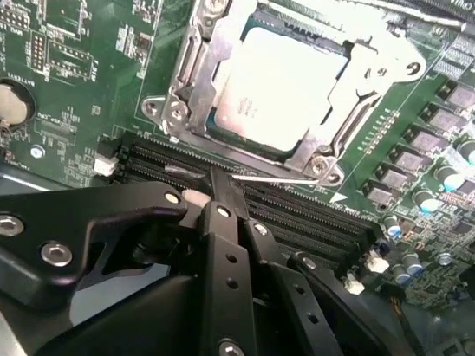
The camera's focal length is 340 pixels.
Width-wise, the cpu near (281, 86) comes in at 0.044 metres.
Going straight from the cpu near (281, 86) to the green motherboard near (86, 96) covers 0.090 metres.
